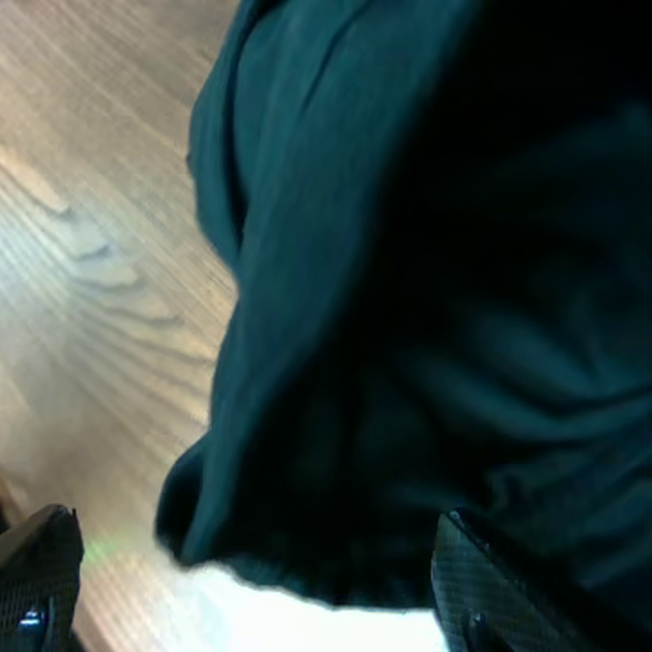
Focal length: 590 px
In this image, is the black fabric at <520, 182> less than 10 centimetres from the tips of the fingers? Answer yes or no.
No.
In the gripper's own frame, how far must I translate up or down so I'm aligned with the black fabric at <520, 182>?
Up by 3.7 centimetres.
